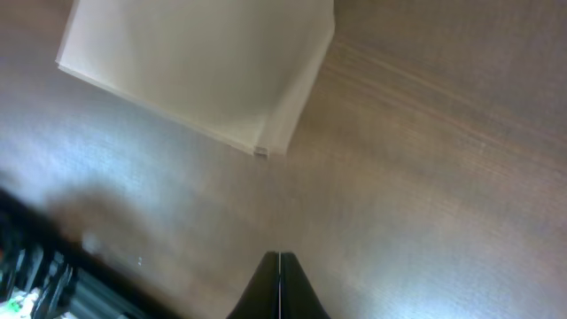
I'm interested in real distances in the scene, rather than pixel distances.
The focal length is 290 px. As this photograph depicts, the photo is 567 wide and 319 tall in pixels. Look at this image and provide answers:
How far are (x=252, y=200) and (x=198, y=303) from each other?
0.136 m

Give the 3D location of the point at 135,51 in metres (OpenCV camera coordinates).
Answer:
(-0.115, -0.085, 0.227)

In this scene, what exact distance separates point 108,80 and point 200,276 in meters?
0.224

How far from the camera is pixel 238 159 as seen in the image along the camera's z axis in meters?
0.315

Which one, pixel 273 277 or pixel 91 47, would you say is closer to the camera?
pixel 273 277

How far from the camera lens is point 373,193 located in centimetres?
28.1

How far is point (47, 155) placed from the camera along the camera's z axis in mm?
382

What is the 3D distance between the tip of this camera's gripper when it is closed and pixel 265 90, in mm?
134

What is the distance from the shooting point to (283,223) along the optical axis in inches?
11.90

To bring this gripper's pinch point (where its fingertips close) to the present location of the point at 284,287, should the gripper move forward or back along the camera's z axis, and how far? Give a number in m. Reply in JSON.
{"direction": "back", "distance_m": 0.024}

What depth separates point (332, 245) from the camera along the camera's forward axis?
0.290m

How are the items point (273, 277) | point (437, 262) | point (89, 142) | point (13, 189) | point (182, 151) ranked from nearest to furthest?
point (273, 277) → point (437, 262) → point (182, 151) → point (89, 142) → point (13, 189)

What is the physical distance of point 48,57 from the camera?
1.260 ft

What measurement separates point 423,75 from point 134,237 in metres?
0.367

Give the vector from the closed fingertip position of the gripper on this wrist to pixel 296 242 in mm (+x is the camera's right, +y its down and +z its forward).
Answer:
(16, 52, 204)

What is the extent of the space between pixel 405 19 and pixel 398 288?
25.9 cm

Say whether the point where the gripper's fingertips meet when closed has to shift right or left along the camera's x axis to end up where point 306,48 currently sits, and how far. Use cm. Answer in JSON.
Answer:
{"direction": "right", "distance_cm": 2.0}

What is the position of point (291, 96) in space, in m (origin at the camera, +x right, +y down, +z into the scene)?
(0.009, -0.051, 0.234)

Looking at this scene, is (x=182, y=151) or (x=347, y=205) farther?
(x=182, y=151)

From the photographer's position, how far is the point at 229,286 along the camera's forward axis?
316mm

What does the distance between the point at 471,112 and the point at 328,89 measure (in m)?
0.133

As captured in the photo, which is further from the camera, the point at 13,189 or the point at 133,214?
the point at 13,189

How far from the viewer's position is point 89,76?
0.239 m

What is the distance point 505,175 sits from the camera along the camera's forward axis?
0.831 ft

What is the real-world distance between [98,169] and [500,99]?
0.445m

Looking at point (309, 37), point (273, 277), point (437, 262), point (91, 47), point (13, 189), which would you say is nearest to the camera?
point (273, 277)

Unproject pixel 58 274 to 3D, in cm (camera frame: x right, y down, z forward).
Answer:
(-26.9, 13.9, 34.3)
